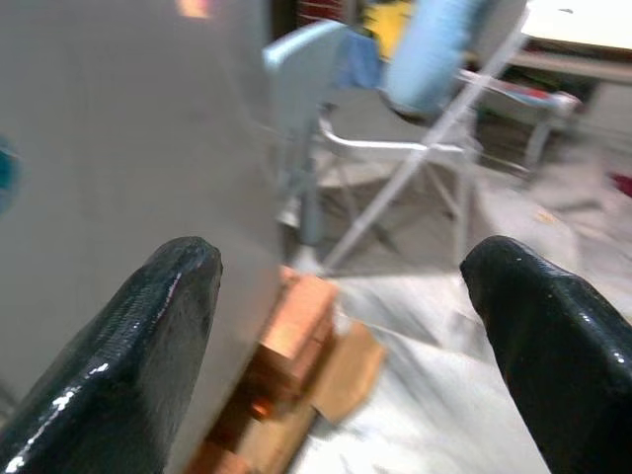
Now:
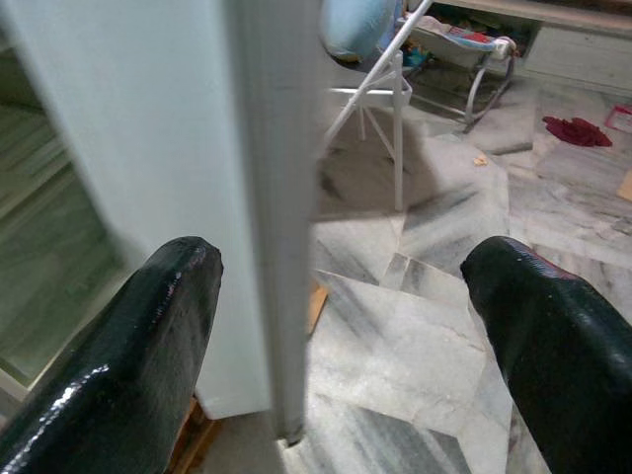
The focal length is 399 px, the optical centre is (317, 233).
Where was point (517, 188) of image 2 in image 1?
[586, 247]
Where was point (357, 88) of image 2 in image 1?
[420, 143]
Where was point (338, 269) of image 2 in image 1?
[395, 326]
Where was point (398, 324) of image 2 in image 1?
[462, 392]
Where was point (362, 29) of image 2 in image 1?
[428, 87]
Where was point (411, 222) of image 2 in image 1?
hidden
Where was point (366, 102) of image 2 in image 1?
[431, 157]
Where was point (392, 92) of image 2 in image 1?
[458, 148]
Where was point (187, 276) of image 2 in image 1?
on the gripper
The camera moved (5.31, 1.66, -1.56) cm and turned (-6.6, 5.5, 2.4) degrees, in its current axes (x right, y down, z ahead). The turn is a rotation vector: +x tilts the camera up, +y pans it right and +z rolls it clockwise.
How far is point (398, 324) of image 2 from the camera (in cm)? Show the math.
Same point in image 1: (462, 392)
Lens distortion: small
Corrected for the turn = (462, 392) rotated by (6.6, -5.5, -2.4) degrees = (421, 332)
Disparity in x = 421 - 398 = 23 px
Pixels from centre = 421 - 317 = 104 px
Depth = (focal length · move right - pixels from centre · move ahead) / disparity = (399 · 5.31 - 104 · (-1.56)) / 23 = (2118.69 - (-162.24)) / 23 = 2280.93 / 23 = 99.2 cm
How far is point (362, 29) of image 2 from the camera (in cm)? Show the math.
Same point in image 1: (428, 87)
Lens distortion: small
Corrected for the turn = (428, 87) rotated by (6.6, -5.5, -2.4) degrees = (385, 32)
Disparity in x = 385 - 362 = 23 px
Pixels from centre = 385 - 317 = 68 px
Depth = (focal length · move right - pixels from centre · move ahead) / disparity = (399 · 5.31 - 68 · (-1.56)) / 23 = (2118.69 - (-106.08)) / 23 = 2224.77 / 23 = 96.7 cm
